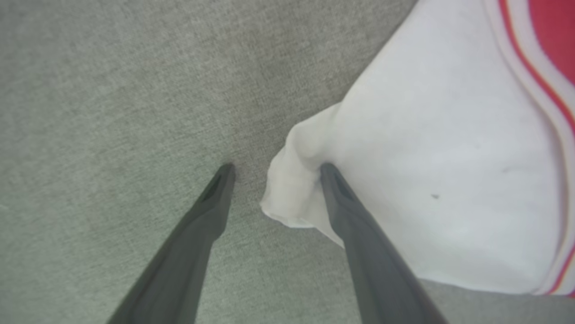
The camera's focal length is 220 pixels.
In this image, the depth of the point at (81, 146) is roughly 9.5 cm.
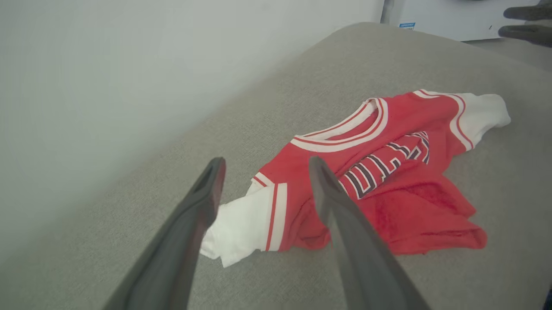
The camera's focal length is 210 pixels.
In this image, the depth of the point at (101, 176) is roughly 49.8 cm.
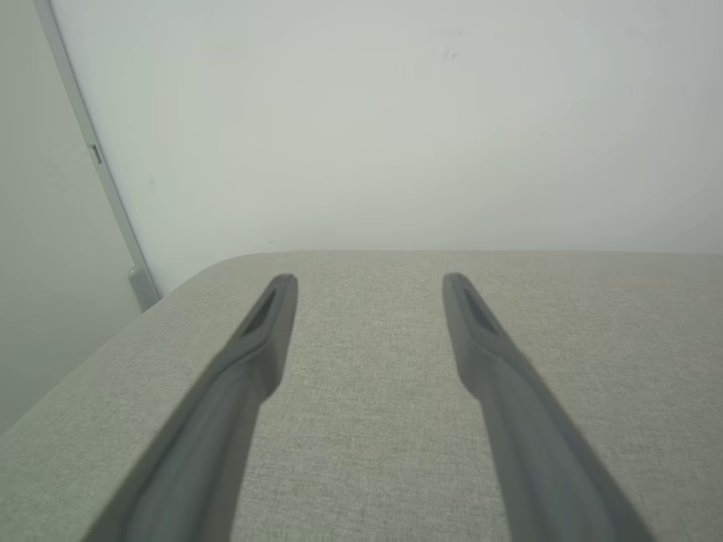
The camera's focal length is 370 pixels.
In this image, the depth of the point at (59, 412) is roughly 33.2 cm.
